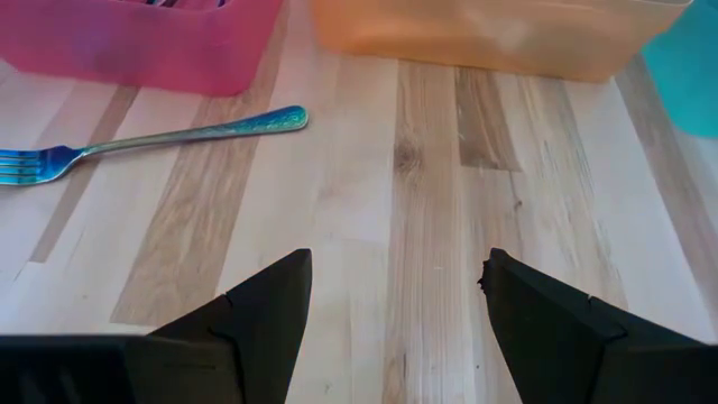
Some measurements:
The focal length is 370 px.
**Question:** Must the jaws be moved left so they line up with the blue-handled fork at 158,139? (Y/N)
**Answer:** Y.

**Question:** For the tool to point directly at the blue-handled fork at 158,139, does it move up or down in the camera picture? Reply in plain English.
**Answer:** Pointing the TCP at the blue-handled fork at 158,139 means moving it in the image up.

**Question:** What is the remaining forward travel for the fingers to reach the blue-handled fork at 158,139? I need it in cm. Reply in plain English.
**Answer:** Measured along the approach axis, the fingertips are short of the blue-handled fork at 158,139 by 12.8 centimetres.

